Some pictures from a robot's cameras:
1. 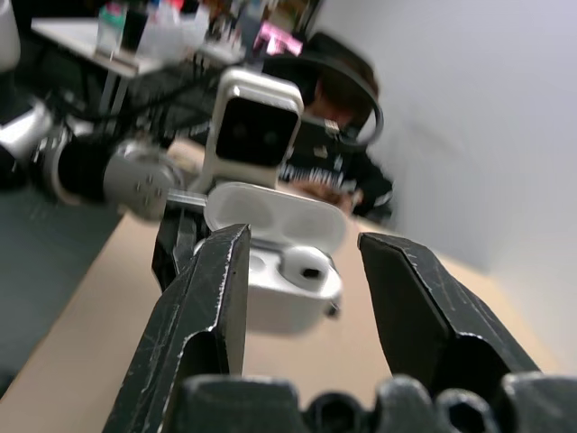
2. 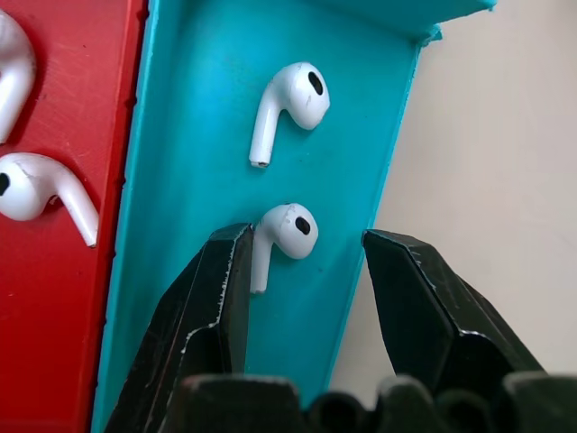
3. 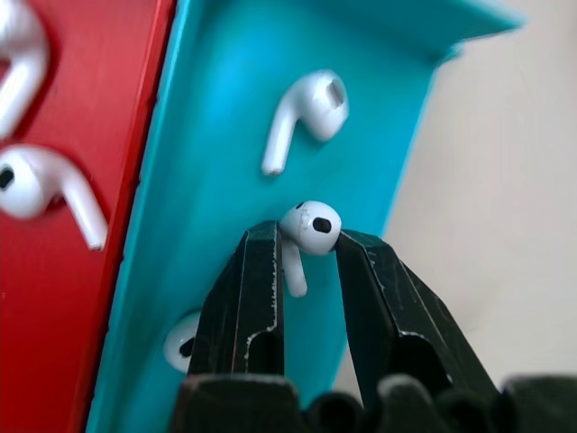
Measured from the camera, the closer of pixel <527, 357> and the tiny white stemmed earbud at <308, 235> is the tiny white stemmed earbud at <308, 235>.
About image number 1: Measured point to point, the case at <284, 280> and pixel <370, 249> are six centimetres apart.
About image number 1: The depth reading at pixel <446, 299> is six centimetres.
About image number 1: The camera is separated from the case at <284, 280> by fourteen centimetres.
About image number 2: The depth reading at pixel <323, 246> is eleven centimetres.
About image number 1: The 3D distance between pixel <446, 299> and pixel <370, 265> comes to three centimetres.
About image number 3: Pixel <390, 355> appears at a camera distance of six centimetres.
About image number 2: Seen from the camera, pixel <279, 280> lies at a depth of eleven centimetres.
